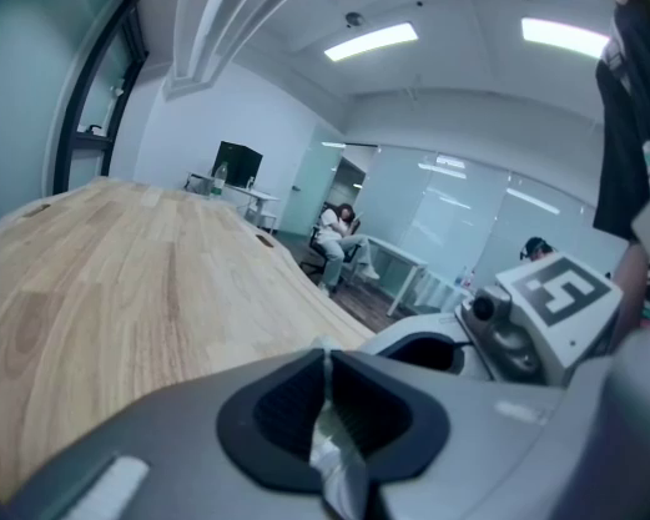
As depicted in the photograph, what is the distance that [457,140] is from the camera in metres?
2.327

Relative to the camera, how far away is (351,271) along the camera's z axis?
305.0 centimetres

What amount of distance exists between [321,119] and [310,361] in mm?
4416

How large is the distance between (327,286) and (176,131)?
3.091 m

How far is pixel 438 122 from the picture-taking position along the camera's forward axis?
249.6cm

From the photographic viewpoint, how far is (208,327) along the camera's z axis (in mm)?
208

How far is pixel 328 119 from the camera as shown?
346.3cm

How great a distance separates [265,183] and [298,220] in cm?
112.1

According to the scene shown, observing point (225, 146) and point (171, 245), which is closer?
point (171, 245)

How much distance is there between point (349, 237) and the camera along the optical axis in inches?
100.06

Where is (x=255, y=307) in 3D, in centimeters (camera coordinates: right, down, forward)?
(-11.2, 7.7, 28.7)

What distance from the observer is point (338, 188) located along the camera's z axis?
4222mm

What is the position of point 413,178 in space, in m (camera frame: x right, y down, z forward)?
(1.500, -1.374, 2.871)

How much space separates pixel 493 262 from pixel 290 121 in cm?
402.2

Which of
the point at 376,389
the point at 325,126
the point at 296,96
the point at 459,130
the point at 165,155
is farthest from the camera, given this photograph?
the point at 325,126

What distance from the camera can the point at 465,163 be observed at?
7.469ft

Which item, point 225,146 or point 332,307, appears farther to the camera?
point 225,146

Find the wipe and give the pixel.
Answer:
(333,452)
